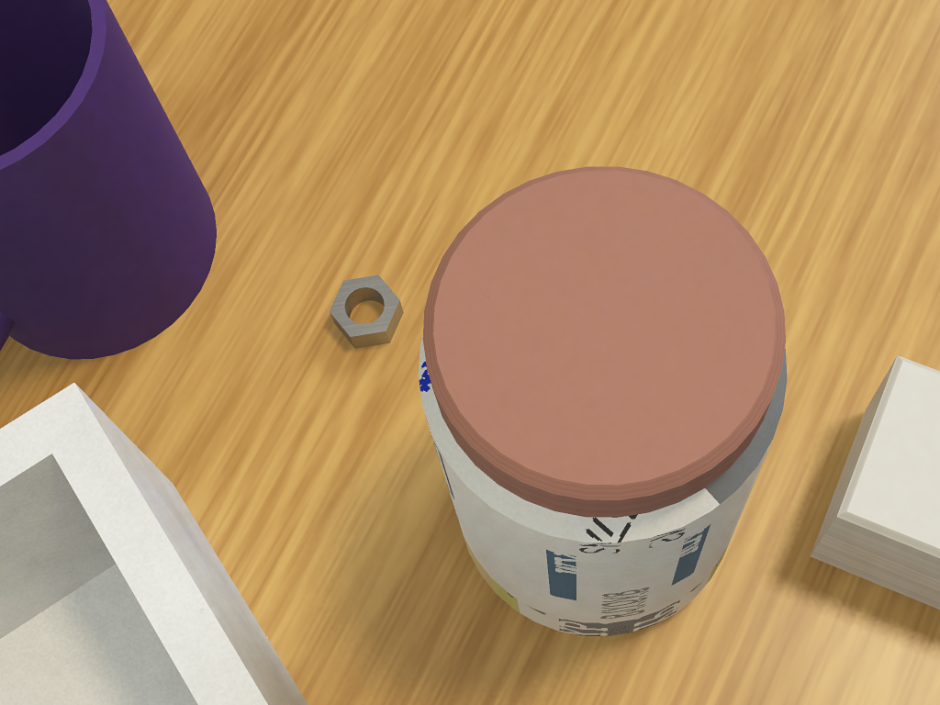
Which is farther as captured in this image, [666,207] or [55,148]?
[55,148]

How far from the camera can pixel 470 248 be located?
0.243 metres

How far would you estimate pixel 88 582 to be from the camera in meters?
0.345

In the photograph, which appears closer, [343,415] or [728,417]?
[728,417]

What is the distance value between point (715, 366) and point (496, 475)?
0.041 metres

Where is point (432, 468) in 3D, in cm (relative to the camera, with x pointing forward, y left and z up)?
(35.3, 0.9, -2.9)

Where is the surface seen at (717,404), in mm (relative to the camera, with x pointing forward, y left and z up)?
(229, -41, -8)

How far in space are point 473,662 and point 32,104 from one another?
0.605ft

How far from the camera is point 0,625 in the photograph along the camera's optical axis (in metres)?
0.335

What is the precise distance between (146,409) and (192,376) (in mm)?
14

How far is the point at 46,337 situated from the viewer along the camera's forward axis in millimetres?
357

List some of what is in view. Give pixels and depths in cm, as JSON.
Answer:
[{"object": "jar", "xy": [601, 392], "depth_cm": 23.2}]

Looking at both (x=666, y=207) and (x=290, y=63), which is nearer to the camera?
(x=666, y=207)

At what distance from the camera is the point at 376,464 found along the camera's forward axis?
0.354 m

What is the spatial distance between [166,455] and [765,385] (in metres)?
0.182

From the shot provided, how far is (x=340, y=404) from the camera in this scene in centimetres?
36.1

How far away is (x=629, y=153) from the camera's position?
1.250ft

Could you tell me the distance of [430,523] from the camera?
0.347 m
